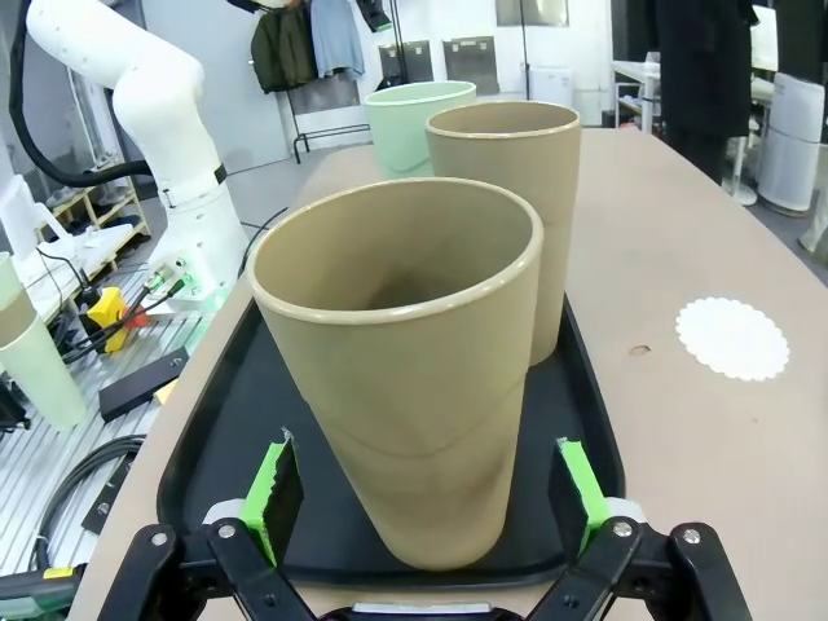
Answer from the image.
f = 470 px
(1) When the tall tapered brown-taupe cup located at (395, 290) is moved to the round white lacy paper coaster located at (729, 335), does it go right or left in the photo? Format: JSON
Solution: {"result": "right"}
(2) Judging by depth from the camera, is the tall tapered brown-taupe cup farther or closer than the round white lacy paper coaster located at (729, 335)? Format: JSON
Solution: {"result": "closer"}
(3) Is the tall tapered brown-taupe cup less broad than 3.1cm? Format: JSON
Solution: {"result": false}
